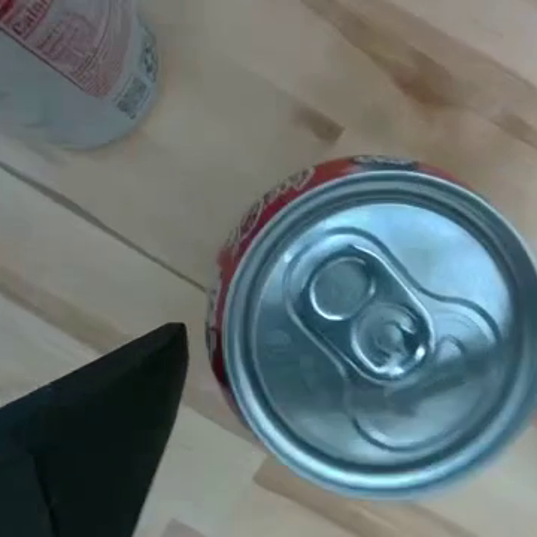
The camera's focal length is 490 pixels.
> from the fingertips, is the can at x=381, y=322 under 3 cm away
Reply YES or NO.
YES.
